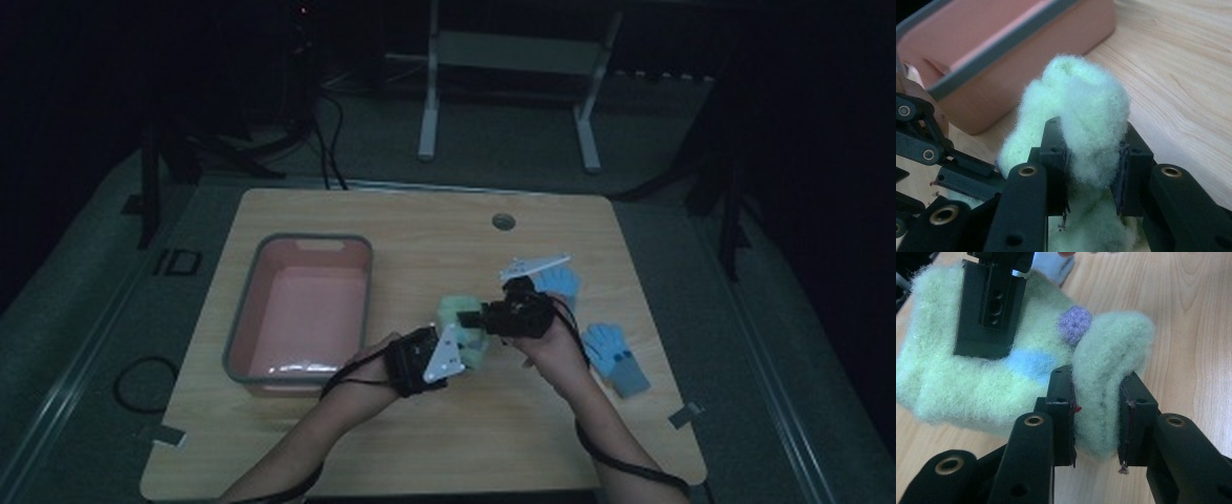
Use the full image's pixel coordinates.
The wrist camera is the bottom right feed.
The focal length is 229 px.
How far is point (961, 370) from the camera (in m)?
0.09
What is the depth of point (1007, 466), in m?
0.05
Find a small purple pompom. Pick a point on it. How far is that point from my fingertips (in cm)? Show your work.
Where the fingertips would meet: pixel (1089, 393), depth ≈ 11.4 cm
Small purple pompom: pixel (1074, 325), depth ≈ 8.9 cm
Ahead = object depth - fingertip depth = 8.9 - 11.4 = -2.5 cm
Right of the fingertips ≈ -0.8 cm
Down from the fingertips ≈ -2.8 cm
Distance = sqrt(ahead^2 + right^2 + down^2) = sqrt((-2.5)^2 + (-0.8)^2 + (-2.8)^2) = 3.8 cm
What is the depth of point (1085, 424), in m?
0.09
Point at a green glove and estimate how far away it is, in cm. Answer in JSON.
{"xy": [1100, 394], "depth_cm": 8.5}
